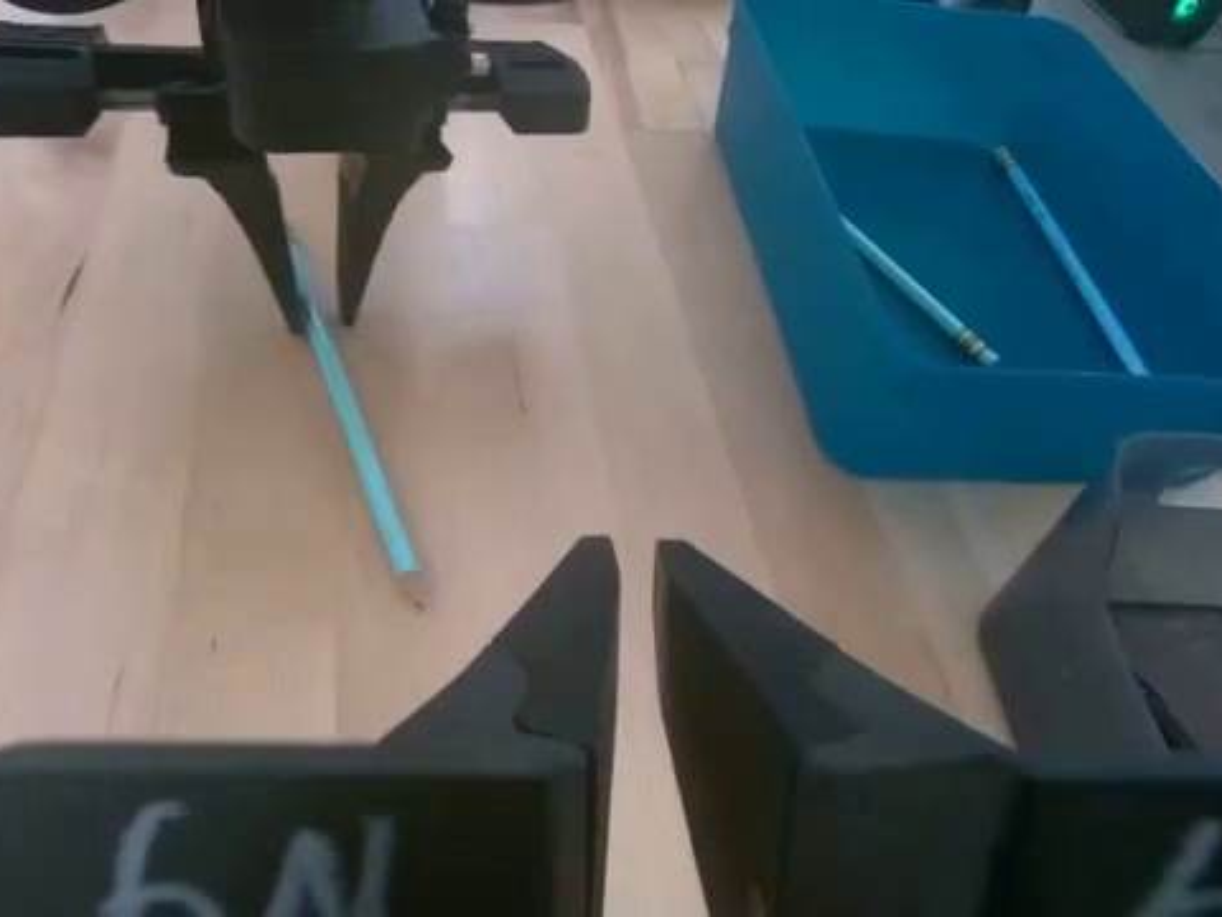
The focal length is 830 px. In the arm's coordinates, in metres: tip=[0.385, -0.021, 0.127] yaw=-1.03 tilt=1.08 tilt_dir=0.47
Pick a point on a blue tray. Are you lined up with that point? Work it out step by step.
Blue tray: at (877, 90)
Where the gripper would land if lowered straight down: (522, 864)
Gap right in the picture ≈ 0.175 m
Gap up in the picture ≈ 0.374 m
Picture right, in the arm's axes = (cos(yaw), sin(yaw)) = (cos(-1.03), sin(-1.03)) = (0.515, -0.857)
Picture up, in the arm's axes = (-sin(yaw), cos(yaw)) = (0.857, 0.515)
Move = gap right · picture right + gap up · picture up = 0.175 · (0.515, -0.857) + 0.374 · (0.857, 0.515) = (0.411, 0.043) m
New position = tip + move = (0.385, -0.021) + (0.411, 0.043) = (0.796, 0.022) m
Length of the move = √(0.411² + 0.043²) = 0.413 m
Lined up (within 0.02 m)? 0.413 ≥ 0.02, so no
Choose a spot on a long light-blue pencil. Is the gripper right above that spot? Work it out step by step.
Long light-blue pencil: at (357, 434)
Where the gripper would land if lowered straight down: (522, 864)
Gap right in the picture ≈ -0.061 m
Gap up in the picture ≈ 0.130 m
Picture right, in the arm's axes = (cos(yaw), sin(yaw)) = (cos(-1.03), sin(-1.03)) = (0.515, -0.857)
Picture up, in the arm's axes = (-sin(yaw), cos(yaw)) = (0.857, 0.515)
Move = gap right · picture right + gap up · picture up = -0.061 · (0.515, -0.857) + 0.130 · (0.857, 0.515) = (0.080, 0.119) m
New position = tip + move = (0.385, -0.021) + (0.080, 0.119) = (0.465, 0.098) m
Length of the move = √(0.080² + 0.119²) = 0.143 m
Lined up (within 0.02 m)? 0.143 ≥ 0.02, so no
